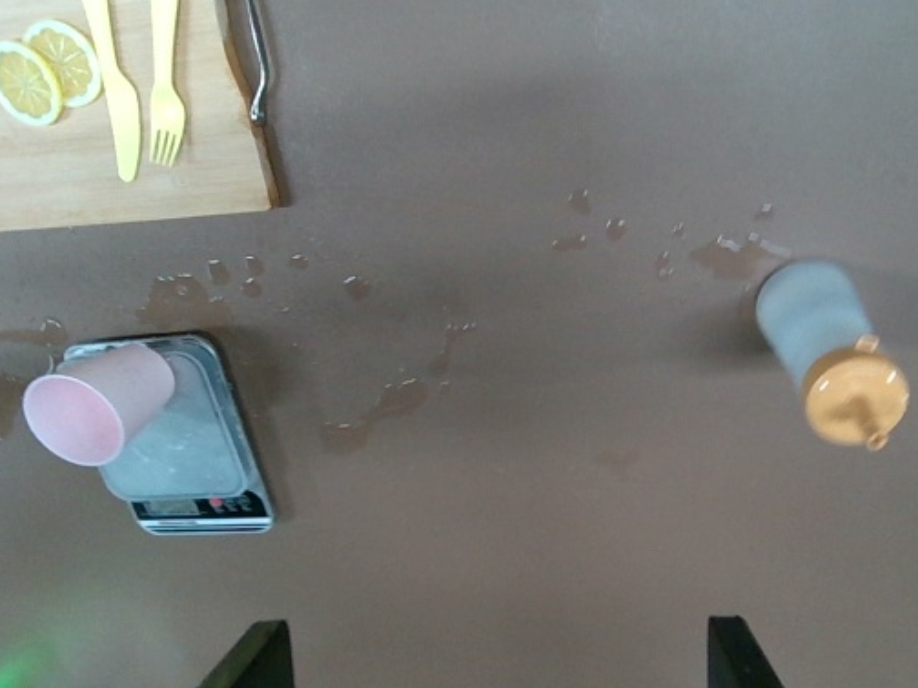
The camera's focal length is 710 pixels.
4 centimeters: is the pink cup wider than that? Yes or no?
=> yes
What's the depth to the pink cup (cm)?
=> ~50.6 centimeters
